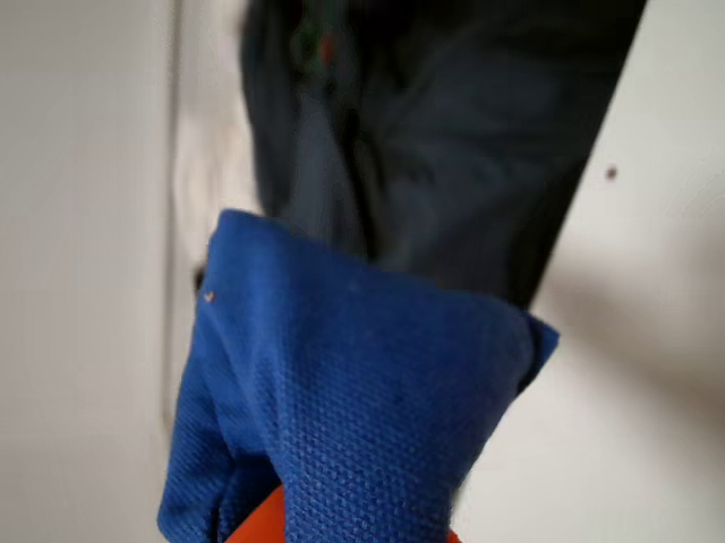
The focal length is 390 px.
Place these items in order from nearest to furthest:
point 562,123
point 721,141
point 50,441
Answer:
point 721,141 < point 562,123 < point 50,441

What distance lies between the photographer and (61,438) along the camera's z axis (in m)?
1.04

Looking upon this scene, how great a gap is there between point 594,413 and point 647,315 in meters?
0.08

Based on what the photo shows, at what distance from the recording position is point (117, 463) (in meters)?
1.12

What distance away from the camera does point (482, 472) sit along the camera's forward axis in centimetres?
36.7

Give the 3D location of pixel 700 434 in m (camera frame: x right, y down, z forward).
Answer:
(0.199, 0.092, 0.226)

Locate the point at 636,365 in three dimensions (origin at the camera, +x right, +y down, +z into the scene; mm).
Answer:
(181, 58, 258)

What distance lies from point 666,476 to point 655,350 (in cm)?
7.8

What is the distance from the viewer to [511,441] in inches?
13.39

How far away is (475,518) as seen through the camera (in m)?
0.37

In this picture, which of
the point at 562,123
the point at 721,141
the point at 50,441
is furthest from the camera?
the point at 50,441

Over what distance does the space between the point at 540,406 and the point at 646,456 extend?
0.08 metres

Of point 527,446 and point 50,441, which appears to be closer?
point 527,446

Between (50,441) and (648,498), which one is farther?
(50,441)

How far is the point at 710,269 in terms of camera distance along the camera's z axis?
0.732 ft

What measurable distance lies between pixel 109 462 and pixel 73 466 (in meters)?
0.09

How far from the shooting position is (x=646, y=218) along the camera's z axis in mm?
253

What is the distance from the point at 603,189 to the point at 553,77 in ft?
0.37

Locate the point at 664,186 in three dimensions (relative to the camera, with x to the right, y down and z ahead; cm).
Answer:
(18.9, -5.7, 24.4)

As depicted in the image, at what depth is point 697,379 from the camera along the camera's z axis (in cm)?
22.8

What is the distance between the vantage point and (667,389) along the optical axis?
0.793 ft

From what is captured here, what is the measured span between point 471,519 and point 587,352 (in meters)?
0.20

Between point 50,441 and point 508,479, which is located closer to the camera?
point 508,479
